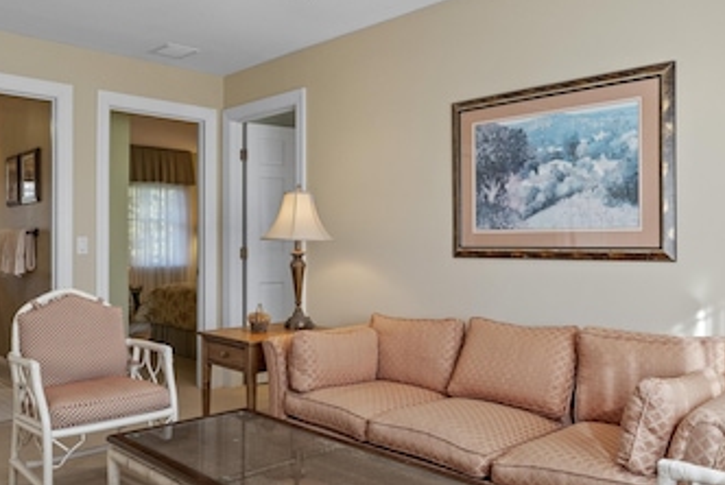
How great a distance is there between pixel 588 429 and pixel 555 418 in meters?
0.22

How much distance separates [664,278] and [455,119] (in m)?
1.31

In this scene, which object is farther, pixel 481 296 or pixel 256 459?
pixel 481 296

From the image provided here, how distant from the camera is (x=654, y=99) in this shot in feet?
9.36

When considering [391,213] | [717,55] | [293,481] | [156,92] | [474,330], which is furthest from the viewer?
[156,92]

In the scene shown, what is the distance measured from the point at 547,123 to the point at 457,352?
118 centimetres

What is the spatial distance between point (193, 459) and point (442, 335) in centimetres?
152

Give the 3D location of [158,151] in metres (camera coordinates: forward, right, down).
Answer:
(7.34, -2.35, -1.03)

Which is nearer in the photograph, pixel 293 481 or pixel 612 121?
pixel 293 481

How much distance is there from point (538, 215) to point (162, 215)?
518 centimetres

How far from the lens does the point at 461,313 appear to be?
3542 millimetres

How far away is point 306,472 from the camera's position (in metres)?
2.08

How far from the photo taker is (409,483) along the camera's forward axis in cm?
200

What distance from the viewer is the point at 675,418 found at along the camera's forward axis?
2.15m

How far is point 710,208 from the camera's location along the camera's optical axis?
8.94ft

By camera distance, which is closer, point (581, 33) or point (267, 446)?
point (267, 446)

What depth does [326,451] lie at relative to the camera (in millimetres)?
2315

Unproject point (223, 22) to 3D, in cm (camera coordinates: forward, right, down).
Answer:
(390, -84, -132)

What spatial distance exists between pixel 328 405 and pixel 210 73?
3.07 meters

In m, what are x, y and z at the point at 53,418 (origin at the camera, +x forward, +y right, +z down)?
(2.71, -1.32, 0.75)

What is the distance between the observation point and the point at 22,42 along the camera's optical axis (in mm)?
4072

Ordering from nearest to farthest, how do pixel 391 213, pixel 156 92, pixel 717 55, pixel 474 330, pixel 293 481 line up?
1. pixel 293 481
2. pixel 717 55
3. pixel 474 330
4. pixel 391 213
5. pixel 156 92

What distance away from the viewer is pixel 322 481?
2014 millimetres
